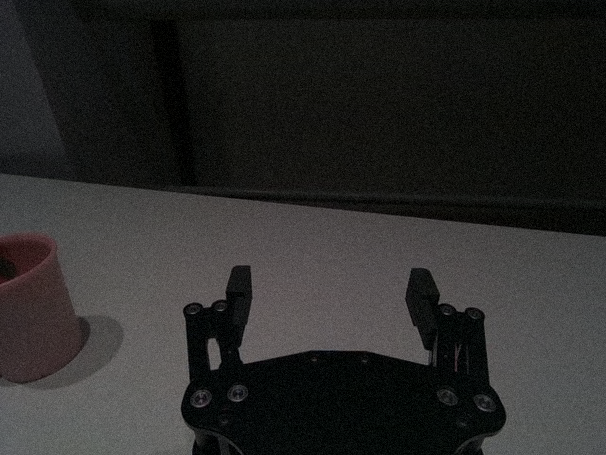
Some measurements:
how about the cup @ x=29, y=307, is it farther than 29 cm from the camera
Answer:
no
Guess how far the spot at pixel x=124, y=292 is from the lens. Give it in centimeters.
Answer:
about 33.3 cm
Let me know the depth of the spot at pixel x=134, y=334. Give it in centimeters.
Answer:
about 29.1 cm
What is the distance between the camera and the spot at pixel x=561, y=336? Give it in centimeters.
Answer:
about 28.6 cm
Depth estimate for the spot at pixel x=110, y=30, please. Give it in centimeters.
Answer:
about 69.5 cm
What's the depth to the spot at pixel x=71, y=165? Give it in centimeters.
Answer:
about 60.8 cm
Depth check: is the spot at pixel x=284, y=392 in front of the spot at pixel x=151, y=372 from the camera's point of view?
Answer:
yes
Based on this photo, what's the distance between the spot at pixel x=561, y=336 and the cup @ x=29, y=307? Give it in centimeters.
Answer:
about 37.5 cm
